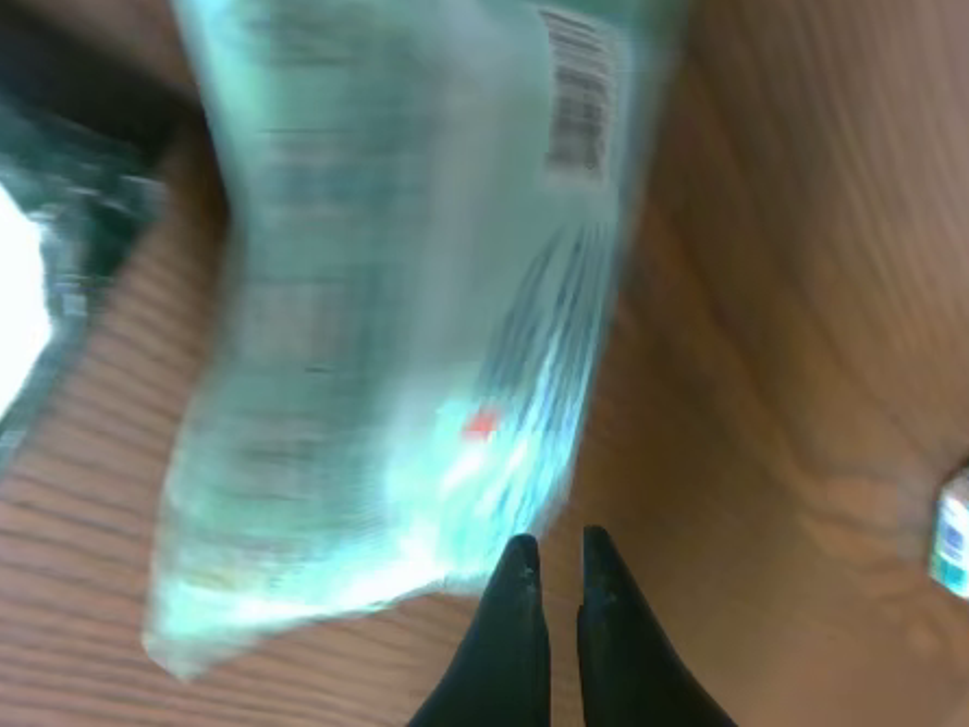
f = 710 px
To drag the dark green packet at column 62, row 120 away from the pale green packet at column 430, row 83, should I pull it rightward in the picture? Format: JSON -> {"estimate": "no"}
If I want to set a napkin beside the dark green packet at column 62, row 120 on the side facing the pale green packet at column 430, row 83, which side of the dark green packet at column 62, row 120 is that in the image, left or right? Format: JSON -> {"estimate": "right"}
